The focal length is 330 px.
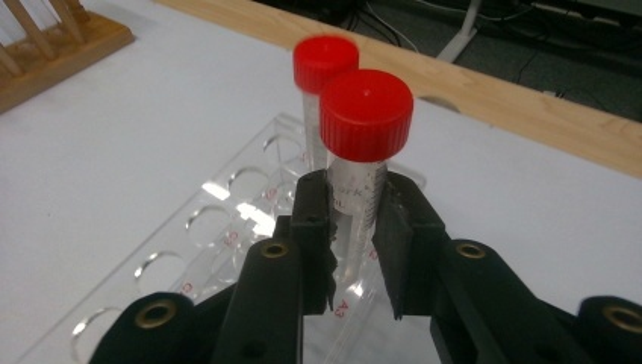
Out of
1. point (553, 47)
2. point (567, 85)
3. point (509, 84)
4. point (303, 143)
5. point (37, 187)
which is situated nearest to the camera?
point (303, 143)

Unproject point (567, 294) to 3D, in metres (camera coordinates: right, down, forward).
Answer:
(0.136, 0.063, 0.180)

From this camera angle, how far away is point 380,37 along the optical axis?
1533 millimetres

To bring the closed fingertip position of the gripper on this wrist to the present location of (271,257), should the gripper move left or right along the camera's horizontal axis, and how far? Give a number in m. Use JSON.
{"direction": "left", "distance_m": 0.019}

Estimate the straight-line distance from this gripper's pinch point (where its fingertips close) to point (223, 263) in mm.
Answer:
51

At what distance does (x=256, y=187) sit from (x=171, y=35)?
0.290 metres

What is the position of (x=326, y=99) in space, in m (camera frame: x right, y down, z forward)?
(0.001, -0.015, 0.061)

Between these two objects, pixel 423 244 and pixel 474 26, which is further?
pixel 474 26

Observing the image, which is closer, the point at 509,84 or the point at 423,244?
the point at 423,244

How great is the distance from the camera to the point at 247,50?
329 millimetres

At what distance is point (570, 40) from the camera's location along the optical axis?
1.486 metres

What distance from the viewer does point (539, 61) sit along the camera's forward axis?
139.7 centimetres

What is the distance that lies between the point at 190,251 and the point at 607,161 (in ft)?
1.039

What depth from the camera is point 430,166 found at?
0.778 ft

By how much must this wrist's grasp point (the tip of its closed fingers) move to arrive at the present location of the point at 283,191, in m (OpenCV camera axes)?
(-0.024, -0.002, 0.022)

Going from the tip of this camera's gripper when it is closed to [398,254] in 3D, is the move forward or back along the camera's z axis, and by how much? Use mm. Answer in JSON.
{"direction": "back", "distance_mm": 34}

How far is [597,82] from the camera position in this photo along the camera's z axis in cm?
130.6

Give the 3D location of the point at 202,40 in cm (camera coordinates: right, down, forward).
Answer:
(-12.3, -14.7, 34.2)

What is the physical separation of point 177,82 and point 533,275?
310mm

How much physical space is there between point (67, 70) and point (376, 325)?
1.109ft

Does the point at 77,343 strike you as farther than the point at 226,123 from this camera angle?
No

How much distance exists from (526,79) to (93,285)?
1.566 metres

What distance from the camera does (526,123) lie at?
0.291 metres

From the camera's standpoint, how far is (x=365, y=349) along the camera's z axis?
163 millimetres

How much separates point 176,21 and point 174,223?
323 mm

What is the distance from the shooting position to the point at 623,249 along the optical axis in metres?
0.197

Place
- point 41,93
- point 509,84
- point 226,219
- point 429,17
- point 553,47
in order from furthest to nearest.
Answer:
1. point 429,17
2. point 553,47
3. point 509,84
4. point 41,93
5. point 226,219
